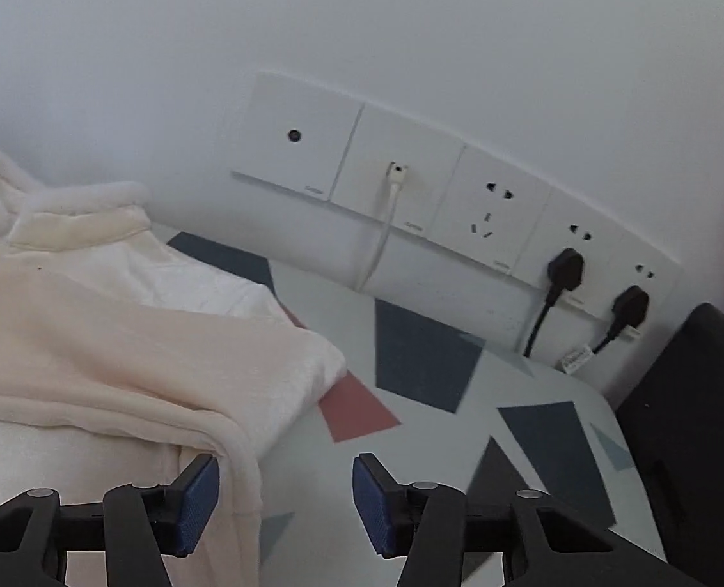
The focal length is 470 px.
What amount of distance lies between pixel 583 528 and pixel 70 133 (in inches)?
18.01

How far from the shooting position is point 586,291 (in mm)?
411

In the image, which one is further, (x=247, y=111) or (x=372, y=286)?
(x=372, y=286)

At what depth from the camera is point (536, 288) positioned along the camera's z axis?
0.42 m

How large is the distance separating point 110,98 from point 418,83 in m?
0.26

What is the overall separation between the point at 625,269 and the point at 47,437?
45.5 cm

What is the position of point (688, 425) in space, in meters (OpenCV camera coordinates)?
(0.289, 0.101, 0.331)

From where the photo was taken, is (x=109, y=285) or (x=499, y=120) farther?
(x=499, y=120)

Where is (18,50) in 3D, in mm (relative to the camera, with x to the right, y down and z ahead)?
(-305, -244, 318)

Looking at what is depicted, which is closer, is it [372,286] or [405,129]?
[405,129]

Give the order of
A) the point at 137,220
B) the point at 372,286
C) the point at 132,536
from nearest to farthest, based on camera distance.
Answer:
1. the point at 132,536
2. the point at 137,220
3. the point at 372,286

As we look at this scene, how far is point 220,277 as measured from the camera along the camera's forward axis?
31.5 centimetres

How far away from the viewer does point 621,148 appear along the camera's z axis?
0.35 metres

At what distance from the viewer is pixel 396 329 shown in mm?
381

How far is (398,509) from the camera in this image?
0.09 meters

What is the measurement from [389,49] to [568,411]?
1.082 feet

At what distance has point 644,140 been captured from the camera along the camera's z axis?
0.35 m

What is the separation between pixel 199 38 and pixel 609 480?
1.565 feet

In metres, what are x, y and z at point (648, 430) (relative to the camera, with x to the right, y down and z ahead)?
(0.275, 0.117, 0.375)

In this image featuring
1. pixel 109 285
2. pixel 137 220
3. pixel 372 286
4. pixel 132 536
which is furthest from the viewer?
pixel 372 286

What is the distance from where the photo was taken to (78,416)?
0.508ft

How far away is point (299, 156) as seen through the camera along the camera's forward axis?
0.37 metres

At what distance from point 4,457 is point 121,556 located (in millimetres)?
148
